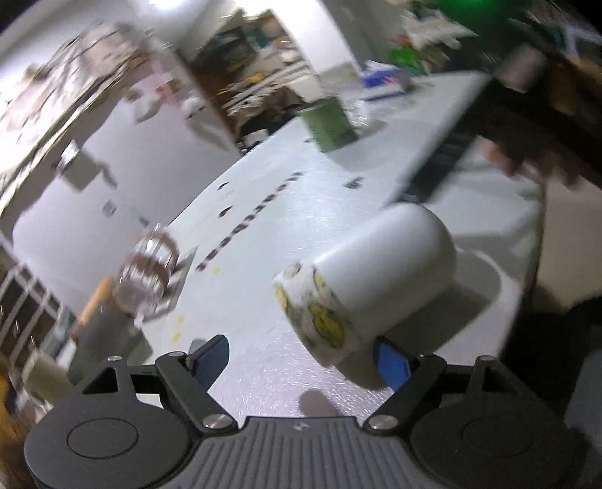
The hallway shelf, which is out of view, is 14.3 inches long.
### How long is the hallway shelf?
14.3 inches

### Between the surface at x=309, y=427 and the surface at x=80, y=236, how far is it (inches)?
51.4 inches

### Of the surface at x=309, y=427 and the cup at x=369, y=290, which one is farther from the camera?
The cup at x=369, y=290

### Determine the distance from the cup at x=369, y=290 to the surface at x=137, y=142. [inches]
50.0 inches

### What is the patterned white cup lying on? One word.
Table

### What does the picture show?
A black gripper is reaching towards a white cup with a yellow pattern lying on its side on a white table, with a green container and other items further back.

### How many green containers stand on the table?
There is one green container on the table.

